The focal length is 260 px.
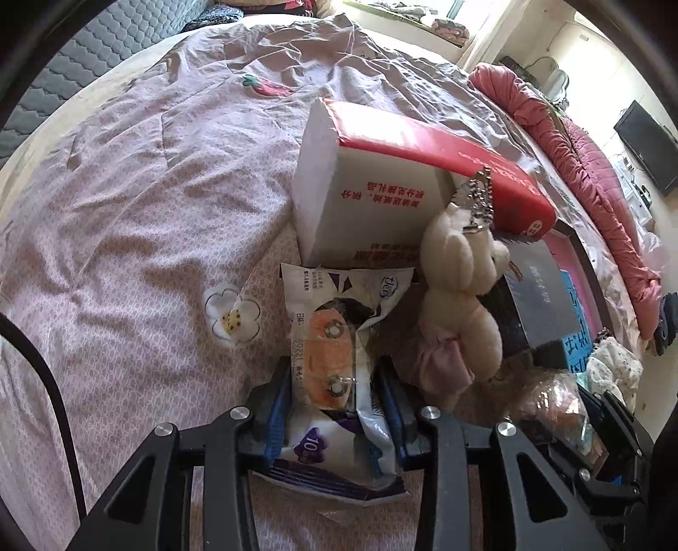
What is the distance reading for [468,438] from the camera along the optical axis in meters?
0.067

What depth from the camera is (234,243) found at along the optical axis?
0.444ft

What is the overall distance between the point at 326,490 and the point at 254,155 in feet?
0.707

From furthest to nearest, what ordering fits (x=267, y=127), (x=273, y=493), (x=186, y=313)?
(x=267, y=127) > (x=186, y=313) > (x=273, y=493)

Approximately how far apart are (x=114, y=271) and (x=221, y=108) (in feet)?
0.658

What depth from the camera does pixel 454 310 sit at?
0.321ft

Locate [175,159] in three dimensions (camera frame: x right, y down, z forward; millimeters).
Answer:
(-124, -106, 152)

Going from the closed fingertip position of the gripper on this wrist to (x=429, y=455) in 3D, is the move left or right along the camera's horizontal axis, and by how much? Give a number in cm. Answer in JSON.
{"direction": "right", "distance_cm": 2.8}

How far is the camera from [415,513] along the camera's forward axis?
0.323 ft

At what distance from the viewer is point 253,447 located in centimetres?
6.7

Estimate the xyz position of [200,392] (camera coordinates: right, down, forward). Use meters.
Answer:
(-0.061, 0.043, 0.099)

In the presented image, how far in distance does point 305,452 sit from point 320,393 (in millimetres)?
24

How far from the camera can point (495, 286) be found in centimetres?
11.9

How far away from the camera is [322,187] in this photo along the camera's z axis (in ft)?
0.353

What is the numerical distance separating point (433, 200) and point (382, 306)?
0.056 metres

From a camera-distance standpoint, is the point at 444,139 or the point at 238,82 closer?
the point at 444,139

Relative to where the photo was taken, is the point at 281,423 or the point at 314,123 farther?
the point at 314,123

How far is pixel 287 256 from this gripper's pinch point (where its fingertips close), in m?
0.065

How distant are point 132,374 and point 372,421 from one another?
109mm

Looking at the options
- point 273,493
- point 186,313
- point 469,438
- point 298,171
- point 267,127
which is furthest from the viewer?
point 267,127

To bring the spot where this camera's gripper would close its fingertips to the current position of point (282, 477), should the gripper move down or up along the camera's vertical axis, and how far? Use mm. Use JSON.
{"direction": "down", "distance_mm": 33}

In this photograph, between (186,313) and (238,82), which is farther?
(238,82)

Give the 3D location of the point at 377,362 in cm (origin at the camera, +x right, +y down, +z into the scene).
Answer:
(1.7, 2.8, 10.7)

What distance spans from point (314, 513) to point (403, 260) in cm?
14.3

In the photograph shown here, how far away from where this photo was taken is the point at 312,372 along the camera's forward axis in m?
0.099

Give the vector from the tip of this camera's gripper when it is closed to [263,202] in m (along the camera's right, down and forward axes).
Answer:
(-0.048, -0.096, 0.028)

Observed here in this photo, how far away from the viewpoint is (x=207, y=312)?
0.368 ft
